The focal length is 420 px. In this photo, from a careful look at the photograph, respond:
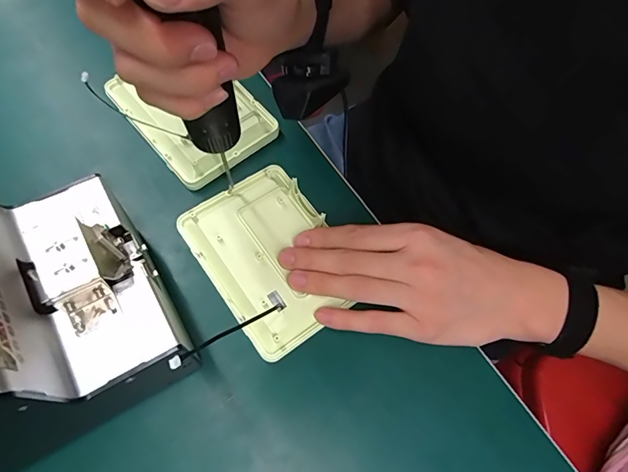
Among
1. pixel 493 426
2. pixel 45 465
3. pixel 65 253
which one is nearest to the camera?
pixel 65 253

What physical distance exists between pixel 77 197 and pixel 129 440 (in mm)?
160

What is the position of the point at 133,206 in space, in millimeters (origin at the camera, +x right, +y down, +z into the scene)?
(-149, -24, 343)

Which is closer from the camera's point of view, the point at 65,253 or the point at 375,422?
the point at 65,253

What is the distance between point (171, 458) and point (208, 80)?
0.234 m

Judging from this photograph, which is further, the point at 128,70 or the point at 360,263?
the point at 360,263

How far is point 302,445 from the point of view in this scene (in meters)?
0.282

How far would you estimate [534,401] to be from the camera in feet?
1.959

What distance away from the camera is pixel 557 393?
595 mm

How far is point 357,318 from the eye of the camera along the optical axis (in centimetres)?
29.6

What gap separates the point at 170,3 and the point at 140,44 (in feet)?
0.102

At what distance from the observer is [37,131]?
1.199ft

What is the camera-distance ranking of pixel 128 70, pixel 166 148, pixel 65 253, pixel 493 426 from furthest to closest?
pixel 166 148 → pixel 493 426 → pixel 65 253 → pixel 128 70

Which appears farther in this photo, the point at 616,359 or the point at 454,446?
the point at 616,359

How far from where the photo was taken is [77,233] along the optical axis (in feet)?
0.729

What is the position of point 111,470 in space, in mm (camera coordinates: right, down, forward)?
(-129, 149, 264)

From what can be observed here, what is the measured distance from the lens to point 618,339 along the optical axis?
31.8cm

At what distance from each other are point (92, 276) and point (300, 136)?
0.223m

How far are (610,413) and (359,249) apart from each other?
51.7cm

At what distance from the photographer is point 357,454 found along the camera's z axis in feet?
0.920

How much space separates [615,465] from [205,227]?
23.13 inches

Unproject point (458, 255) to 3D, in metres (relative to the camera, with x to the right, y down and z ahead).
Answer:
(0.102, 0.014, 0.293)

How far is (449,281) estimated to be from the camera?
28.9 centimetres
